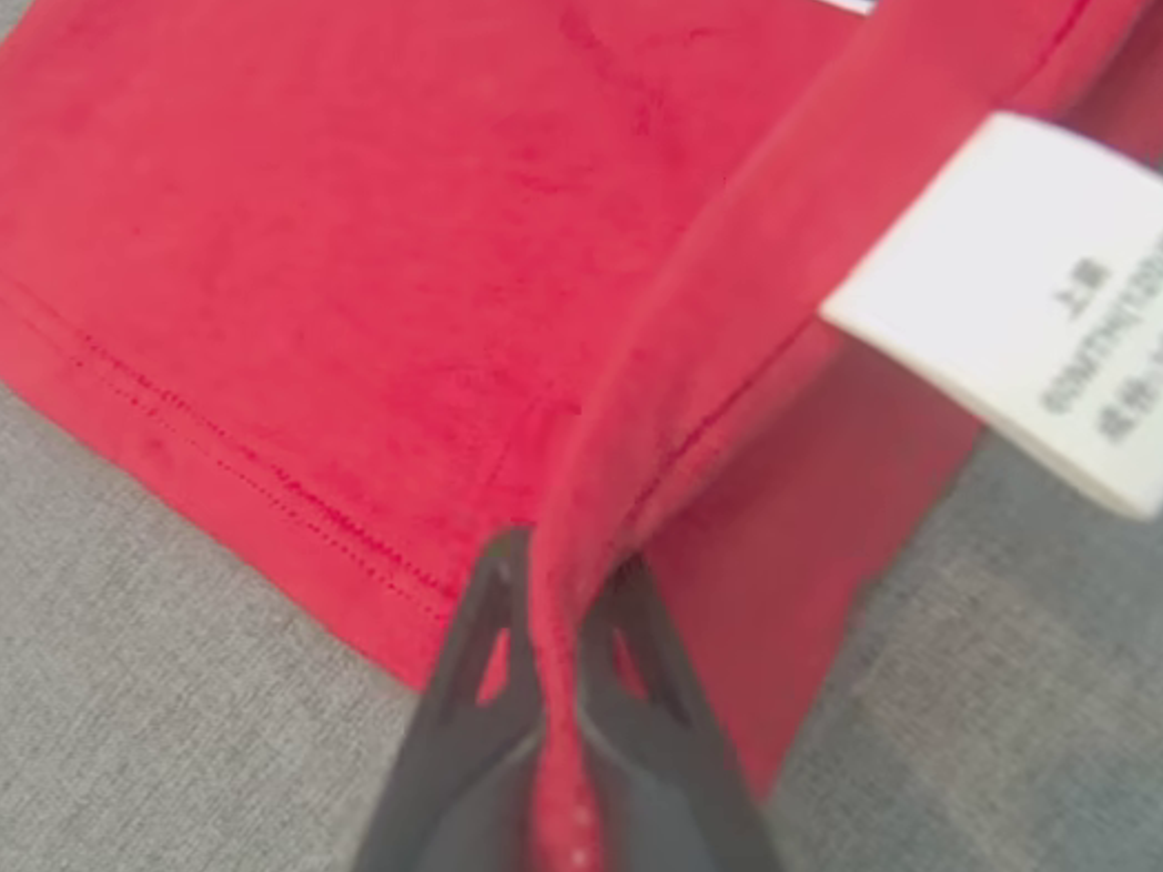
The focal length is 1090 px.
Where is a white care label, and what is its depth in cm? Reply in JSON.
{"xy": [1068, 309], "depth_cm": 8.9}
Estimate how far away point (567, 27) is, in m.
0.202
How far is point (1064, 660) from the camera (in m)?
0.155
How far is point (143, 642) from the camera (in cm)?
19.6
